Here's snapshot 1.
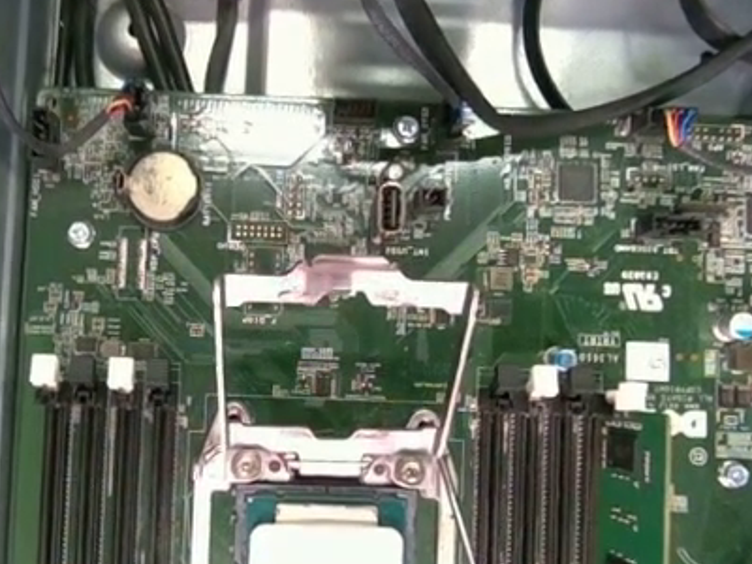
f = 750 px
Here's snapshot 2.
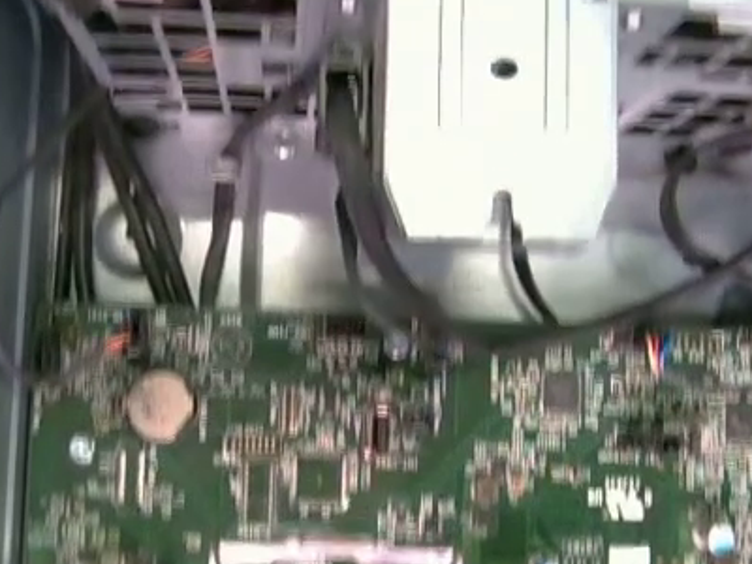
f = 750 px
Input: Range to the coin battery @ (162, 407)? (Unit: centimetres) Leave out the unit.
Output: 22.1
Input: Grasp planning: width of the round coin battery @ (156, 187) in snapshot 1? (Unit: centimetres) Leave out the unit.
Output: 2.2
